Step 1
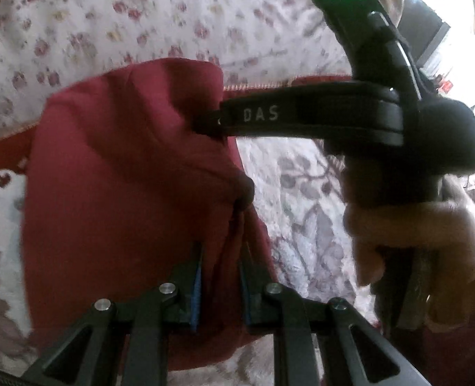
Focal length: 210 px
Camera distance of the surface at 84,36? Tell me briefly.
Depth: 7.1 in.

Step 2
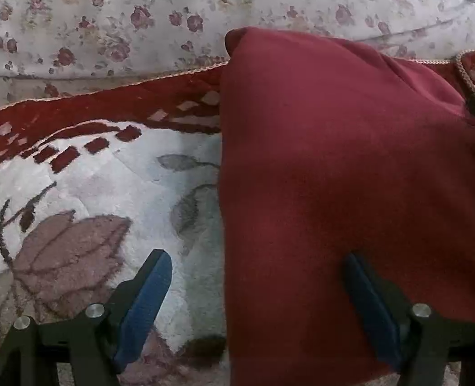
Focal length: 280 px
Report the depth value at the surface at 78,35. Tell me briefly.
10.4 in or so.

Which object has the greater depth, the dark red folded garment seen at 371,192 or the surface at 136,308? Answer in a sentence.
I'd go with the dark red folded garment seen at 371,192.

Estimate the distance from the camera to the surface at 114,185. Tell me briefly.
Roughly 7.4 in from the viewpoint.

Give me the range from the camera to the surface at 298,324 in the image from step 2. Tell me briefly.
Looks like 3.7 in.

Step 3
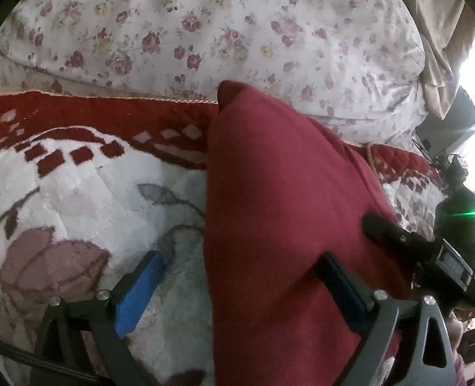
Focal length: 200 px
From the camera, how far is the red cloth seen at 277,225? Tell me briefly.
4.0 in.

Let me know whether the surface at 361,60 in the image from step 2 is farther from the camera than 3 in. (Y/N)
Y

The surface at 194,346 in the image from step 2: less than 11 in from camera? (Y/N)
Y

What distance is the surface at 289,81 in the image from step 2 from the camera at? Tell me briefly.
6.2 in, roughly.

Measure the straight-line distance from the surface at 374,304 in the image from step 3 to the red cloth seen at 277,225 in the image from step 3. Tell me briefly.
Looks like 2.5 in.

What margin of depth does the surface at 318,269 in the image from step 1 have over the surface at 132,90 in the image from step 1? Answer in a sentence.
That's about 1.9 in.

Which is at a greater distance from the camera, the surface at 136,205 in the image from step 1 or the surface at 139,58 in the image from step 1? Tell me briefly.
Farther: the surface at 139,58 in the image from step 1

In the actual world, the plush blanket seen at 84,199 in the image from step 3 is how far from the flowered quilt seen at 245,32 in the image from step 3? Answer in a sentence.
My estimate is 11.2 in.

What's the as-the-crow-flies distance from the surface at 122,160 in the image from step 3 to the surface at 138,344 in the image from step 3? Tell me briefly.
Around 5.5 in.

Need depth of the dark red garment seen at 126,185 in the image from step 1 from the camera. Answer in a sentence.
It's about 5.0 in away.

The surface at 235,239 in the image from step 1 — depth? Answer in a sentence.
The camera is 4.6 in from the surface at 235,239 in the image from step 1.

